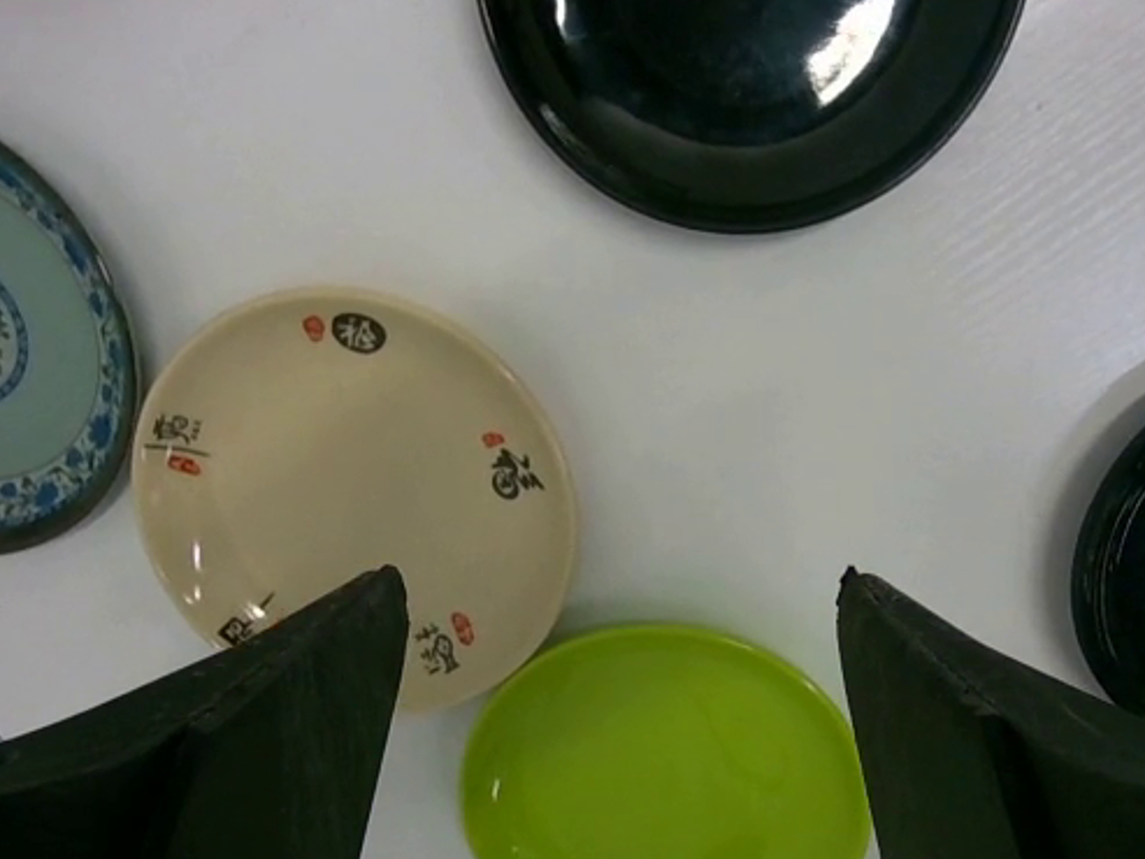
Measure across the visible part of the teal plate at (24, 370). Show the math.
Real size ≈ 13.0 cm
Edges: (23, 163), (23, 546)
Size in the image = 546 − 163 = 383 px
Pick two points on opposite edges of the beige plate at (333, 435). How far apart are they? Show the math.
Real size ≈ 15.0 cm
Edges: (143, 418), (575, 560)
Size in the image = √((575 − 143)² + (560 − 418)²) = 455 px
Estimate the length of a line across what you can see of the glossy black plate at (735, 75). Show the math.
Real size ≈ 13.5 cm
Edges: (505, 77), (990, 77)
Size in the image = 990 − 505 = 485 px
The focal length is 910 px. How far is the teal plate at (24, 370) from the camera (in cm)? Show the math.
Distance = focal length × real size ÷ size in the image = 910 × 13.0 ÷ 383 = 30.9 cm
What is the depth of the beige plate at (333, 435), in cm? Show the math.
Distance = focal length × real size ÷ size in the image = 910 × 15.0 ÷ 455 = 30.0 cm
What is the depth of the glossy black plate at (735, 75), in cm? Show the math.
Distance = focal length × real size ÷ size in the image = 910 × 13.5 ÷ 485 = 25.3 cm
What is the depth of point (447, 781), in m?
0.355
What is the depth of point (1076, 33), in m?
0.258
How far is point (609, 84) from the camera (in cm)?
26.2
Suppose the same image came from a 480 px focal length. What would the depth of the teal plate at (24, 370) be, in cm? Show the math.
Distance = focal length × real size ÷ size in the image = 480 × 13.0 ÷ 383 = 16.3 cm
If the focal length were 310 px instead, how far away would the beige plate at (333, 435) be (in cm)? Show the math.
Distance = focal length × real size ÷ size in the image = 310 × 15.0 ÷ 455 = 10.2 cm
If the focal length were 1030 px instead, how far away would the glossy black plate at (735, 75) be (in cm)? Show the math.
Distance = focal length × real size ÷ size in the image = 1030 × 13.5 ÷ 485 = 28.7 cm
